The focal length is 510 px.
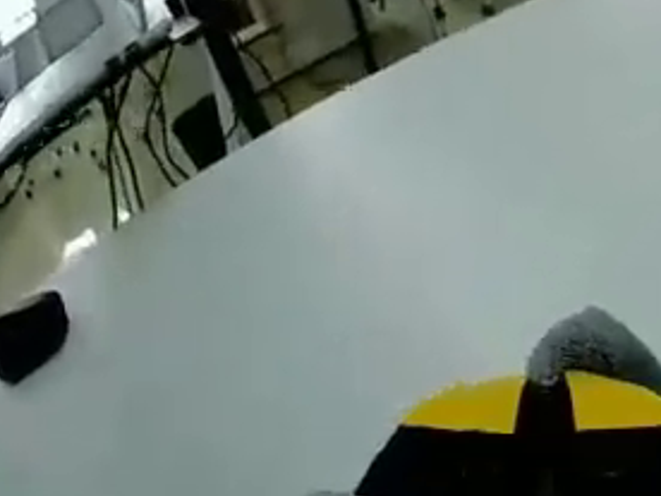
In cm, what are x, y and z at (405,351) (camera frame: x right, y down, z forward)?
(3.2, 4.7, 23.0)

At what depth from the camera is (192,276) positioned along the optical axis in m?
0.344

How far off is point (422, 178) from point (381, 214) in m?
0.038

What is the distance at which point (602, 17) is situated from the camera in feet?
1.271

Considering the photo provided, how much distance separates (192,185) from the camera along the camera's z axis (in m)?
0.445

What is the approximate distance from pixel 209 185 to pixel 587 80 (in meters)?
0.321

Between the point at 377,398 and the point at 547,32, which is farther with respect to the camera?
the point at 547,32

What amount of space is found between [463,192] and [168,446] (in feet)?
0.738

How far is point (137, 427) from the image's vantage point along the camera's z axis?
0.265 m

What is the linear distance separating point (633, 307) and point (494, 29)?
1.180 ft

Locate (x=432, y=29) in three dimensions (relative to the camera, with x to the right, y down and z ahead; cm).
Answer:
(49.0, -113.0, 242.8)

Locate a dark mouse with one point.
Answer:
(27, 334)

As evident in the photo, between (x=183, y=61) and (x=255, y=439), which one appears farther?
(x=183, y=61)

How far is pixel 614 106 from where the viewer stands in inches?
11.31

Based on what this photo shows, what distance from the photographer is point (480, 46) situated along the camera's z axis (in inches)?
16.97

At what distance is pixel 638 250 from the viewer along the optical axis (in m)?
0.206

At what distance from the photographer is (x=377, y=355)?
23.5 cm

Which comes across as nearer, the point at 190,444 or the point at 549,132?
the point at 190,444
